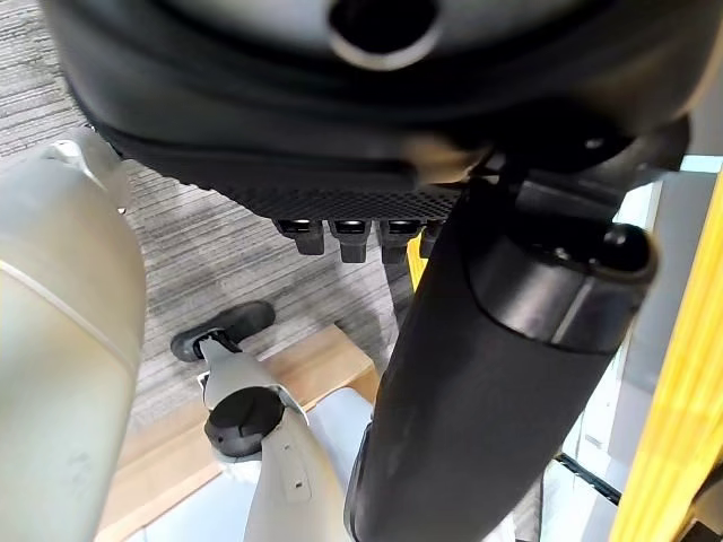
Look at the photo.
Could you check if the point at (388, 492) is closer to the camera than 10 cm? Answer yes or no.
yes
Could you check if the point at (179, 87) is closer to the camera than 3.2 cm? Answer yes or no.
no
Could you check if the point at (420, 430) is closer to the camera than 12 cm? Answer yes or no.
yes
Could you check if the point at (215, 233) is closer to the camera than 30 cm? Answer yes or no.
no
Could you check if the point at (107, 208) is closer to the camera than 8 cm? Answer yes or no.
no
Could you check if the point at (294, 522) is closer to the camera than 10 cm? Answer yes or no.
no
